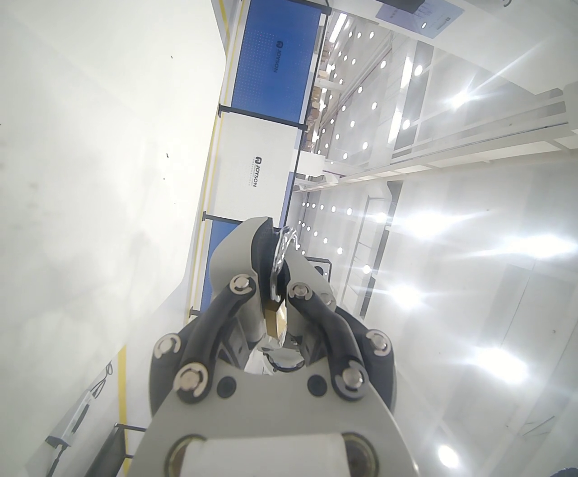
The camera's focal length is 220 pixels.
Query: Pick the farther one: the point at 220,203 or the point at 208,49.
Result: The point at 220,203
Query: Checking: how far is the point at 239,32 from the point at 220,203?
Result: About 2.10 m
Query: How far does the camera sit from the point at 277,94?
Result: About 2.67 m
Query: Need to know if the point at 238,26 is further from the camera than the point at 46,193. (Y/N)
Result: Y
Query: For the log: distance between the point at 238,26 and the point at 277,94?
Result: About 0.93 m
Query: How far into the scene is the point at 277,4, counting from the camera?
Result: About 2.42 m
